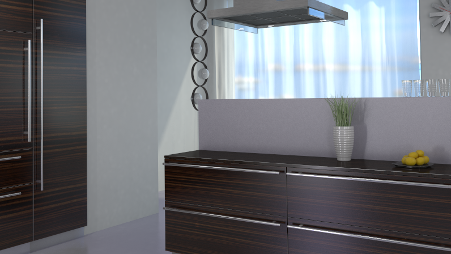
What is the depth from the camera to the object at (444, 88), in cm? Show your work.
Opposite edges: (443, 78), (443, 96)
True size across the view ~ 12.2 cm
Size in the image = 96 - 78 = 18 px
Focal length ~ 500 px
Depth = focal length * true size / size in the image = 500 * 12.2 / 18 = 338.9 cm
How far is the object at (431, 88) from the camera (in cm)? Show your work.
Opposite edges: (431, 79), (431, 96)
True size across the view ~ 12.0 cm
Size in the image = 96 - 79 = 17 px
Depth = focal length * true size / size in the image = 500 * 12.0 / 17 = 352.9 cm
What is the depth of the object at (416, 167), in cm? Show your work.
Opposite edges: (393, 163), (434, 164)
True size across the view ~ 26.5 cm
Size in the image = sqrt((434 - 393)**2 + (164 - 163)**2) = 41 px
Depth = focal length * true size / size in the image = 500 * 26.5 / 41 = 323.2 cm
